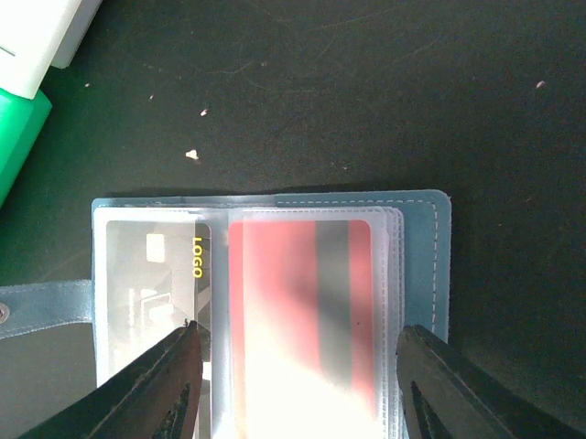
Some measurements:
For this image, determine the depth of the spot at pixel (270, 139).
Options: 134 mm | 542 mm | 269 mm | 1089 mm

134 mm

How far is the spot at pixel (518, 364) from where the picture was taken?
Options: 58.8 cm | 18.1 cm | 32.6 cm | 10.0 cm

10.0 cm

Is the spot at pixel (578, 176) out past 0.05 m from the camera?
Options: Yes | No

Yes

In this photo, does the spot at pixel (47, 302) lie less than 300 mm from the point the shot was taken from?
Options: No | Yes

Yes

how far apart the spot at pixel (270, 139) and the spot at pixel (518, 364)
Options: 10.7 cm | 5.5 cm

10.7 cm

